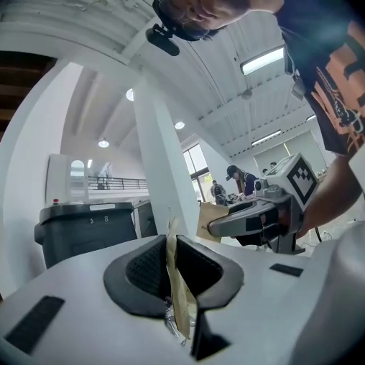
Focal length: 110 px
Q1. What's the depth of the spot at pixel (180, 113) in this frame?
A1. 64.0 in.

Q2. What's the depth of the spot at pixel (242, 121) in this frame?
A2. 103.7 in.

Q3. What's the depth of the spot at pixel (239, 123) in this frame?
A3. 107.5 in.

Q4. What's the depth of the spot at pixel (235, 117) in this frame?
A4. 96.2 in.

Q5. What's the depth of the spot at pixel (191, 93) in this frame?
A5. 61.3 in.

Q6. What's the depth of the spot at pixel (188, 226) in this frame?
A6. 21.4 in.

